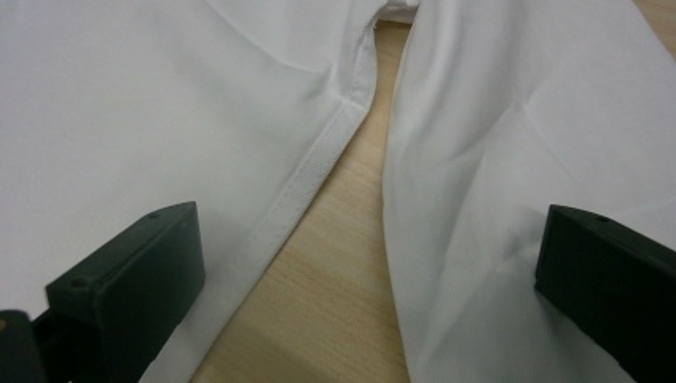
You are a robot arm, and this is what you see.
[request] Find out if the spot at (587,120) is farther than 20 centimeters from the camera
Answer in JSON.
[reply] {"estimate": false}
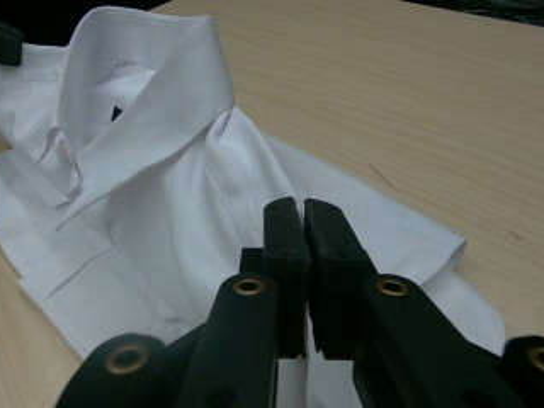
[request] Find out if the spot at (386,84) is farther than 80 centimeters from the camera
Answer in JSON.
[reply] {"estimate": false}
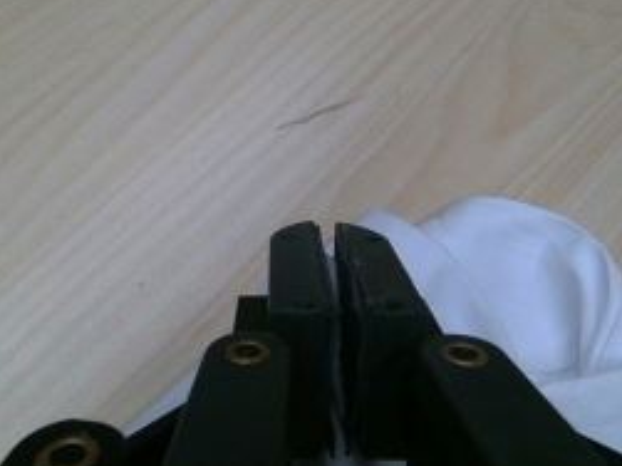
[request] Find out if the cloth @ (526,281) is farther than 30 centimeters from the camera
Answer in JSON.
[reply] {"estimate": false}
